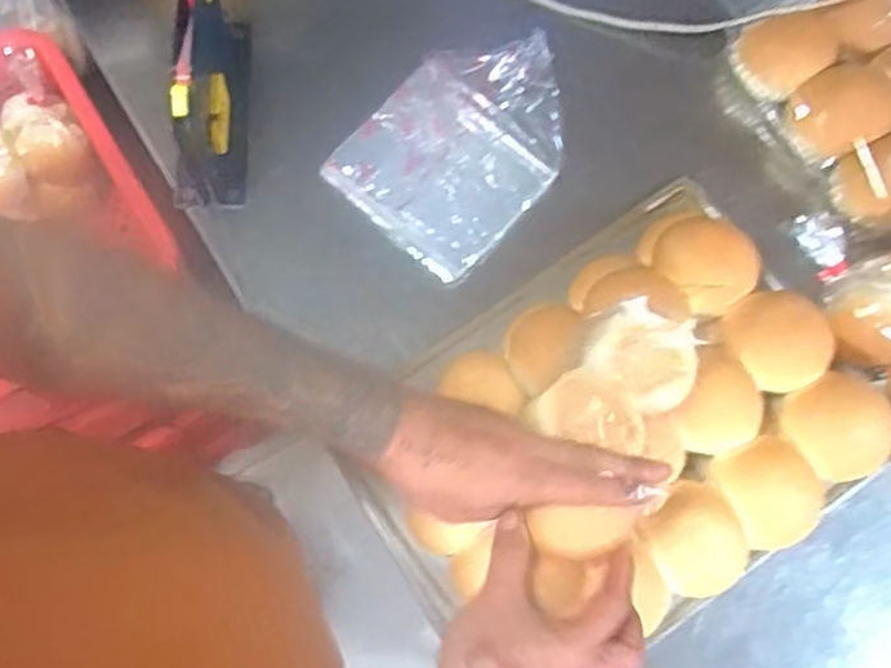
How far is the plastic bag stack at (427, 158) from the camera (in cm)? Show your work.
Opposite edges: (546, 35), (365, 218)
True size ~ 25.3 cm
Apparent size = sqrt((546 - 365)**2 + (218 - 35)**2) = 257 px
Focal length ~ 790 px
Depth = focal length * true size / apparent size = 790 * 25.3 / 257 = 77.8 cm
